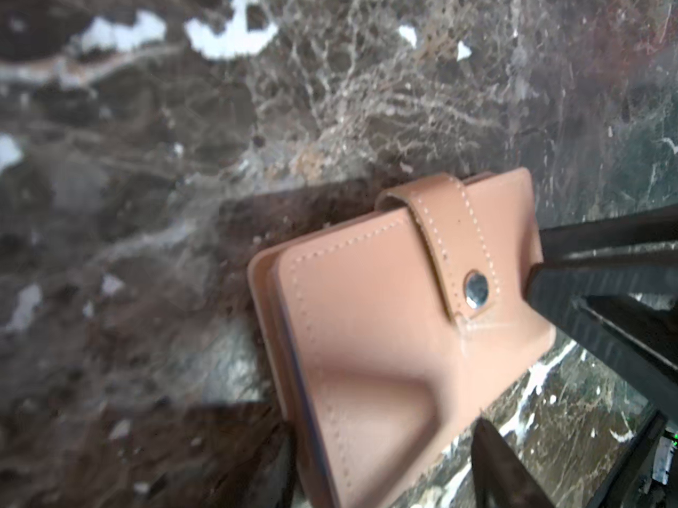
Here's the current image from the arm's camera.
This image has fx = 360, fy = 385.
| offset from gripper axis to the tan card holder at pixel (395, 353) (meters; positive means right and up) | [0.004, 0.024] |
